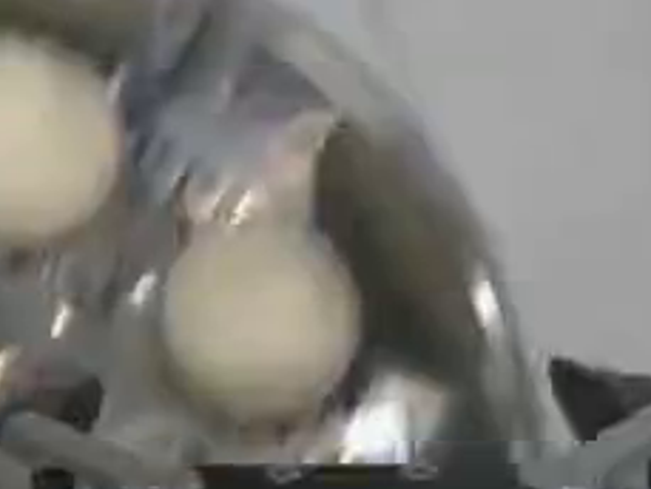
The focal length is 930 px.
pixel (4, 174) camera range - 10.8in
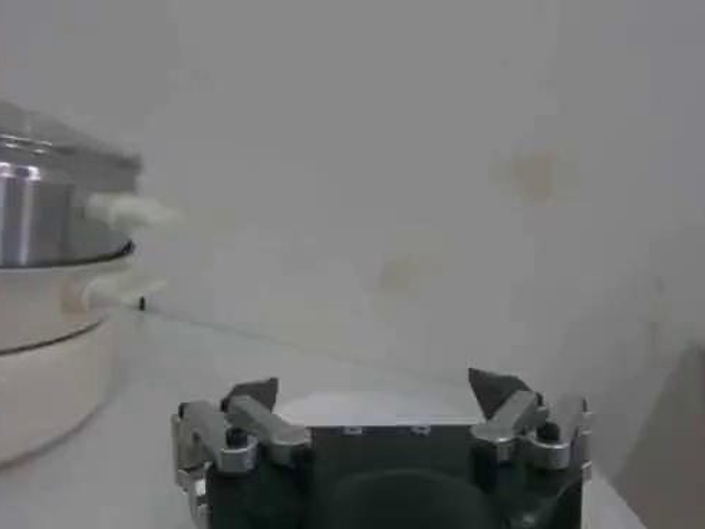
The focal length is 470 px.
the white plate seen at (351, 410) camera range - 19.6in
